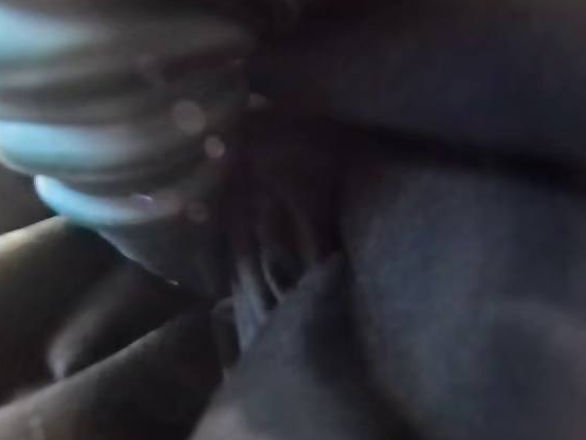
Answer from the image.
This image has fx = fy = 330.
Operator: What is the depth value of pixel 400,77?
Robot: It's 8.8 cm away.
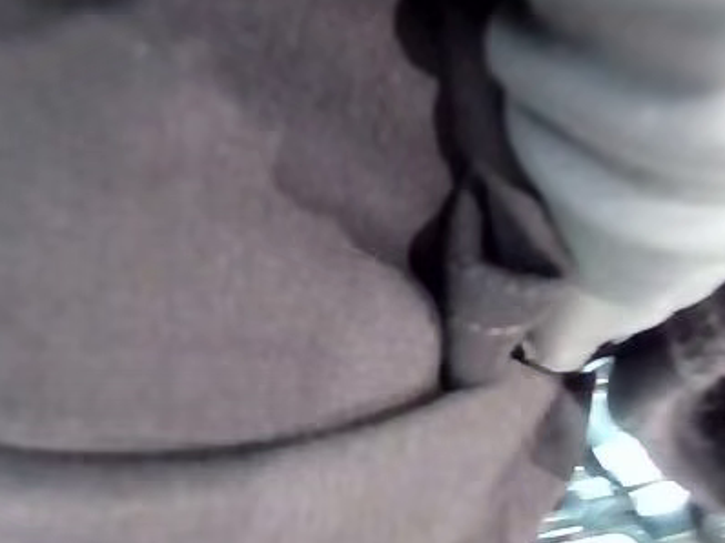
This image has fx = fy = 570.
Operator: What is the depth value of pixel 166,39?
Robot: It's 6.9 cm away.
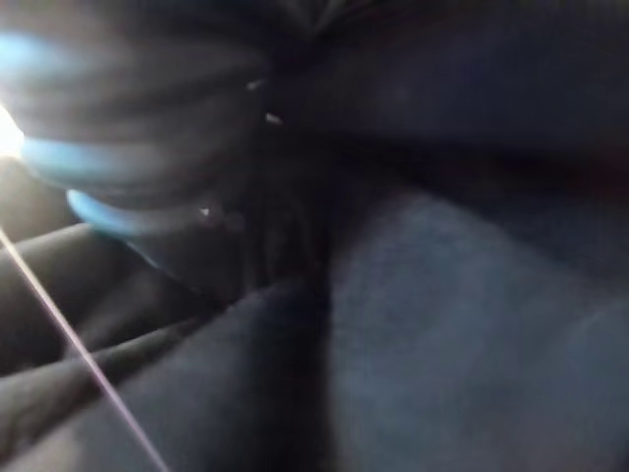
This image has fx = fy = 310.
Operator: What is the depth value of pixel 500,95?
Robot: It's 8.0 cm away.
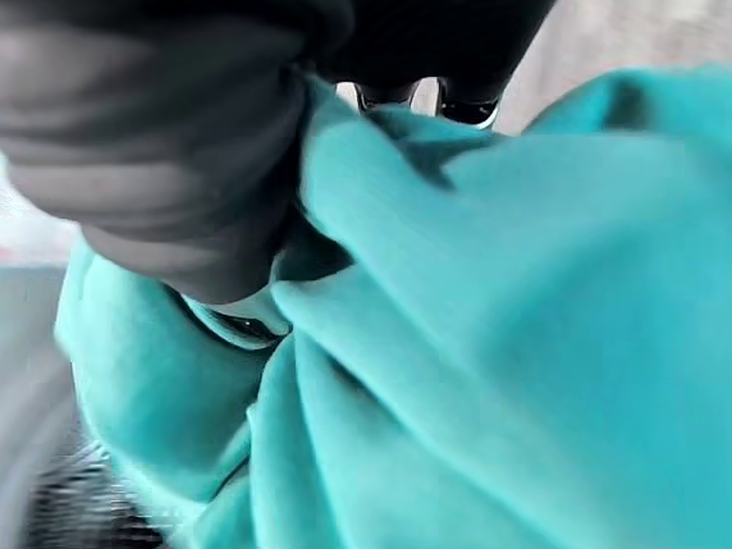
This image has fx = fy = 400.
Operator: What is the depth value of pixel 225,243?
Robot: It's 6.7 cm away.
